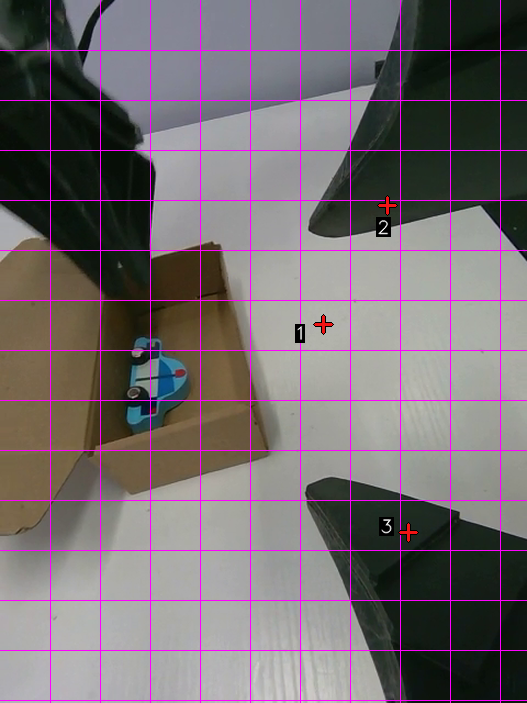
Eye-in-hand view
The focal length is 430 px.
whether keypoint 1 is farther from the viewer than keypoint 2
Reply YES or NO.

YES

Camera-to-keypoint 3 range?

The depth is 4.3 inches.

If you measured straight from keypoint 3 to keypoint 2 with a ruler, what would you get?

My estimate is 3.4 inches.

